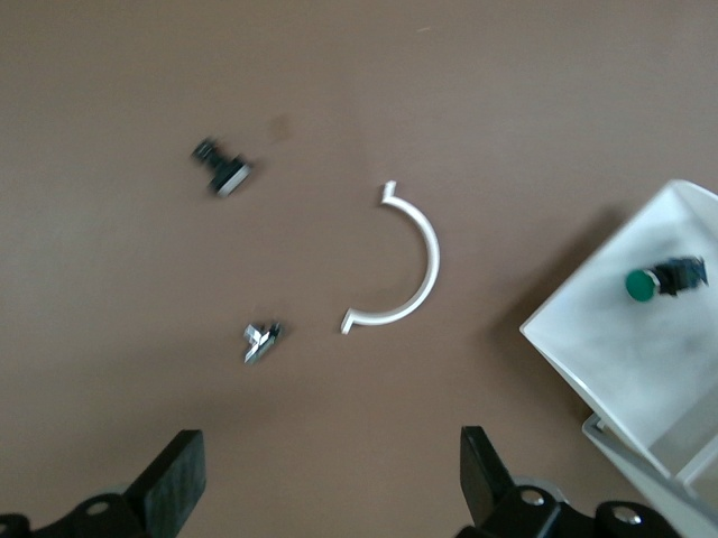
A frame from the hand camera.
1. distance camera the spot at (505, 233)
22.3in
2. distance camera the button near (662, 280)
19.5in
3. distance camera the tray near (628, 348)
21.1in
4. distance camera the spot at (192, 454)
5.5in
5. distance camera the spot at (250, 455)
22.4in
